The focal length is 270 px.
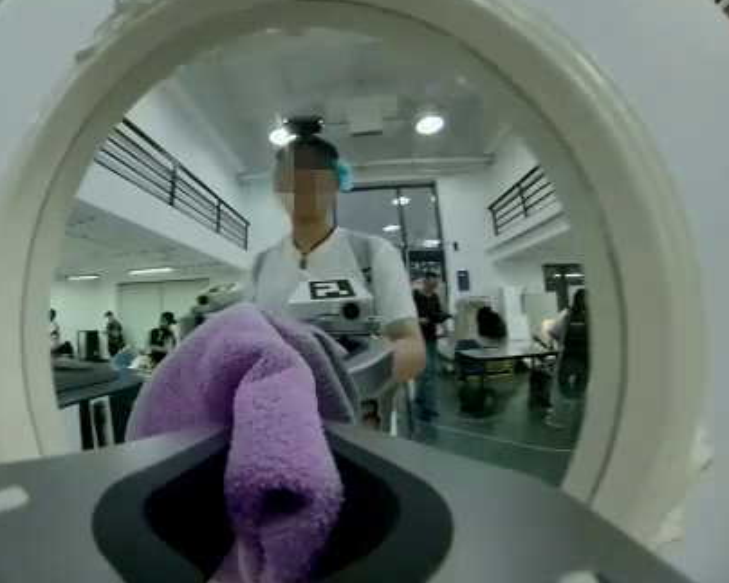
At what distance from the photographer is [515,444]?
2516 millimetres

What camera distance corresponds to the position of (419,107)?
4.87m

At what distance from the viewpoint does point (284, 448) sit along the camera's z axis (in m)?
0.07

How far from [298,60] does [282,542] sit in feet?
16.95

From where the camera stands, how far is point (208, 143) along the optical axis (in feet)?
14.05

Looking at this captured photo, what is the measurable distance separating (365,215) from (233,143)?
338.3 cm

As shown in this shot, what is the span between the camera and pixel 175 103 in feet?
10.46

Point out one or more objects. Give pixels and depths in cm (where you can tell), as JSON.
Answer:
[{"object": "mirror", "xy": [482, 287]}, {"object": "cloth", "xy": [255, 414], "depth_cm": 7.7}]

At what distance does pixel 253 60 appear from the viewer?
3.26 m

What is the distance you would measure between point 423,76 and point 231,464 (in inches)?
224.54

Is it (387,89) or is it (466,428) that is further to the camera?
(387,89)

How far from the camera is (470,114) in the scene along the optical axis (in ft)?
16.61

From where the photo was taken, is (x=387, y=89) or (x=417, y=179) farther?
(x=417, y=179)

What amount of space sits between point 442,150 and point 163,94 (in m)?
5.79

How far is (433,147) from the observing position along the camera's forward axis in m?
6.00

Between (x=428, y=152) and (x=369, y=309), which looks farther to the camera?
(x=428, y=152)

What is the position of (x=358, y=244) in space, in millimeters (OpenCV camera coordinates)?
(-13, -116, 678)

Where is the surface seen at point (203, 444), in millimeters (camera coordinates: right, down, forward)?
(-47, 49, 68)
